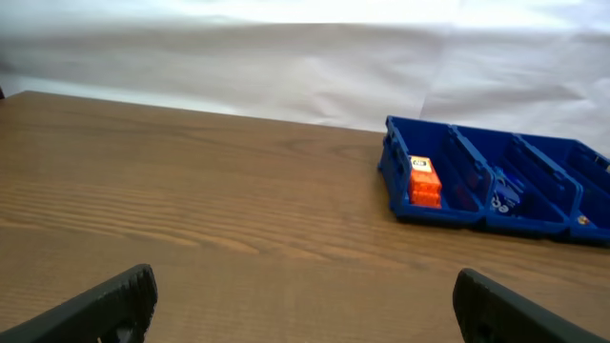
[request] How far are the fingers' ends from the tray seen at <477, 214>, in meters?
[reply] About 0.34 m from the tray seen at <477, 214>.
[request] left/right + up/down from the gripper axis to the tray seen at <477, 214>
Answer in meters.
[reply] It's 0.19 m right and 0.13 m down.
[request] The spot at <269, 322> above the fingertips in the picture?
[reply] No.
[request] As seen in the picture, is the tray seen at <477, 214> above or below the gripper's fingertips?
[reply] The tray seen at <477, 214> appears above the gripper's fingertips in the picture.
